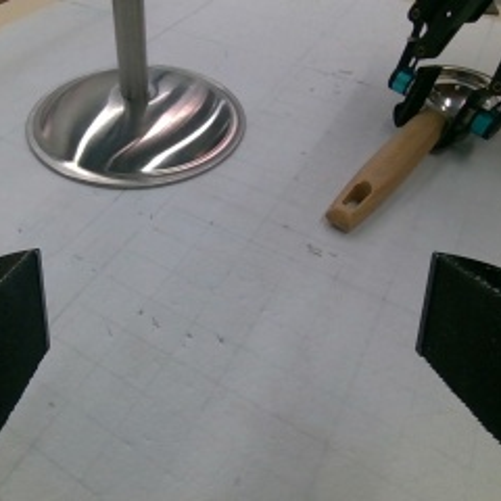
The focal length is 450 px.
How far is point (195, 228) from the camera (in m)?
0.25
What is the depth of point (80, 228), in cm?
24.6
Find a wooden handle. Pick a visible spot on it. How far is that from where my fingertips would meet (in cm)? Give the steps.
Where the fingertips would meet: at (226, 280), depth ≈ 11.4 cm
Wooden handle: at (385, 170), depth ≈ 25.7 cm
Ahead = object depth - fingertip depth = 25.7 - 11.4 = 14.3 cm
Right of the fingertips ≈ 10.2 cm
Down from the fingertips ≈ -5.3 cm
Total distance = √(ahead² + right² + down²) = √(14.3² + 10.2² + (-5.3)²) = 18.3 cm
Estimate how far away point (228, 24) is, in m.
0.42
